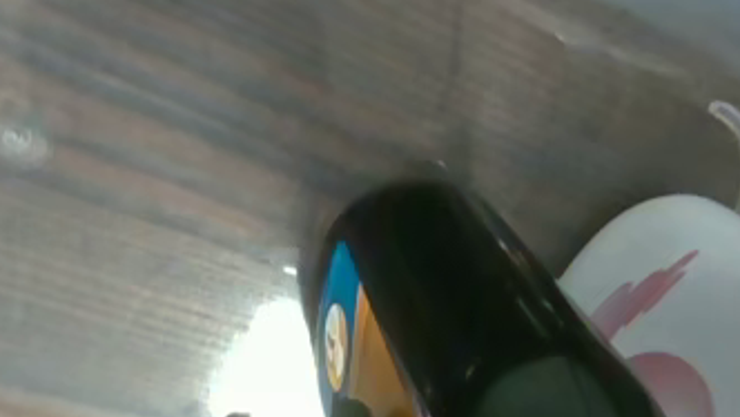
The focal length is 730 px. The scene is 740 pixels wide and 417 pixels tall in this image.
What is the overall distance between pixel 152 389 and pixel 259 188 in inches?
1.95

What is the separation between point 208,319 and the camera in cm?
14.1

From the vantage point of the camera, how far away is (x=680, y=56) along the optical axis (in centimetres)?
14.1

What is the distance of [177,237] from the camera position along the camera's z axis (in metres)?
0.13

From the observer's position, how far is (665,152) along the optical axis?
15.0 cm

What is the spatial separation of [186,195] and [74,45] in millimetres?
33

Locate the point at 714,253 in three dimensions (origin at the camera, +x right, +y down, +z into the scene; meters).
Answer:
(0.055, 0.007, 0.127)

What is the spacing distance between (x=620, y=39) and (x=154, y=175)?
0.286 feet

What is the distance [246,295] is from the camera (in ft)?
0.46

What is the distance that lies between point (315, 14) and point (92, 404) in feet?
0.30

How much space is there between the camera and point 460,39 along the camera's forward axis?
0.13 meters

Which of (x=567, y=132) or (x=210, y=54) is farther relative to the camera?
(x=567, y=132)

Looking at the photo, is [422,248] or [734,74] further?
[734,74]

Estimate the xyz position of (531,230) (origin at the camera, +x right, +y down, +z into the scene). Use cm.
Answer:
(3.1, 0.4, 15.0)

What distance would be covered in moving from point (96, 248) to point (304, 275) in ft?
0.13

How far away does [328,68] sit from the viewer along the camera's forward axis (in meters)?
0.12

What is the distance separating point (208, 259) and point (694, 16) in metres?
0.10

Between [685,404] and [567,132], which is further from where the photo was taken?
[567,132]

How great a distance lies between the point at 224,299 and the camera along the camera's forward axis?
14.0 centimetres

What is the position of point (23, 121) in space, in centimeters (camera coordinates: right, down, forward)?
(-5.9, -1.5, 11.5)

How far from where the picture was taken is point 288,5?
0.12 meters
